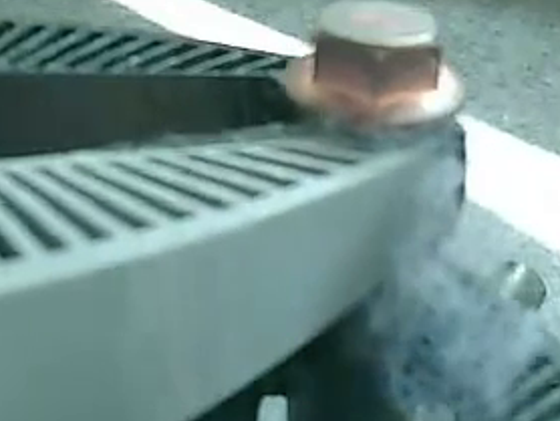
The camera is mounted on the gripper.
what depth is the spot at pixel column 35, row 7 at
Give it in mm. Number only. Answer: 457
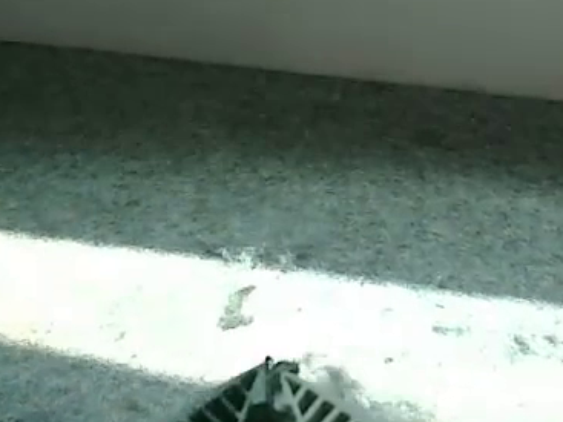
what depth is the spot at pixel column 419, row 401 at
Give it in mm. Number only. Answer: 252
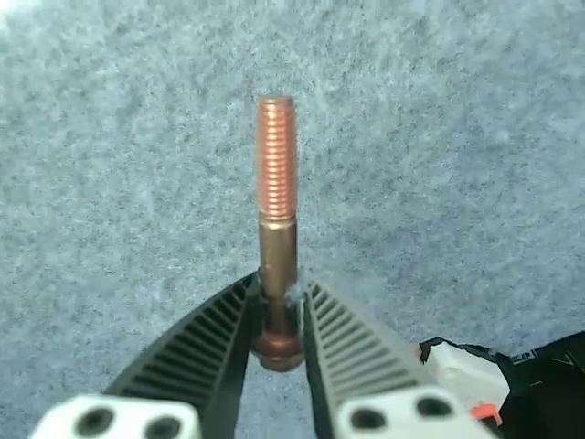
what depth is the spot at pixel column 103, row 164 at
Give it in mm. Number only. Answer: 175
